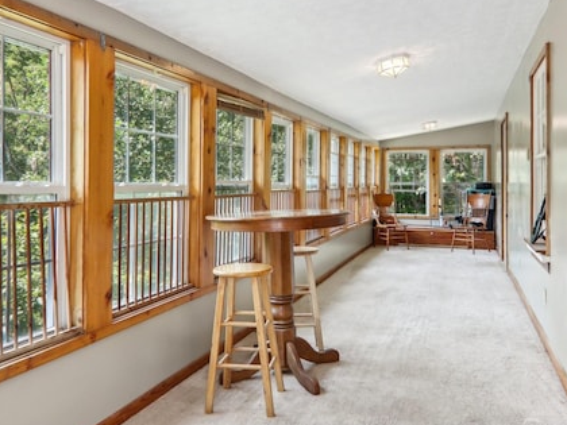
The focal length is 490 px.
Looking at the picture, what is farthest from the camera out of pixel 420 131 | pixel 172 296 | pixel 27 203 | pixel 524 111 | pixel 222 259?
pixel 420 131

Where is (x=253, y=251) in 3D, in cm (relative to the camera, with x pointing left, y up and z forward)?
(25, -32, 415)

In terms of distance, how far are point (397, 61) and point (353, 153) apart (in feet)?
13.7

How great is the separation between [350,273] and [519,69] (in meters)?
3.09

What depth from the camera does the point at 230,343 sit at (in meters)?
2.84

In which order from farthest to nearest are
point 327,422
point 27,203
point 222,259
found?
point 222,259 > point 327,422 > point 27,203

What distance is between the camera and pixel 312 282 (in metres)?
3.45

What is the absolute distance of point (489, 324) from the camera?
409 cm

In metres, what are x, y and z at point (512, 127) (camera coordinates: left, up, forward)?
(-2.60, 0.97, 5.48)

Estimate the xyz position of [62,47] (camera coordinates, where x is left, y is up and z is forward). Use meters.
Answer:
(0.99, 0.74, 2.18)

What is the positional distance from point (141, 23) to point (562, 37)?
2353mm

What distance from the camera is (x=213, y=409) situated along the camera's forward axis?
258 centimetres

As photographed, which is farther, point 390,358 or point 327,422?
point 390,358

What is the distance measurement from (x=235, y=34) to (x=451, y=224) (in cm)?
719

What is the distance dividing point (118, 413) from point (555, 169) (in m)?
2.75

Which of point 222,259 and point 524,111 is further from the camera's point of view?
point 524,111

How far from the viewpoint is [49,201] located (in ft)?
7.01

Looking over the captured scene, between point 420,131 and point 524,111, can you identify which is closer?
point 524,111

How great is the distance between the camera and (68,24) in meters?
2.09

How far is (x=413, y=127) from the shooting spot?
8.58 m

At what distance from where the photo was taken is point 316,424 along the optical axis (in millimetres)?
2411

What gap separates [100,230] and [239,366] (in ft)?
3.23

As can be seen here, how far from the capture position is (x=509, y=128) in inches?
229
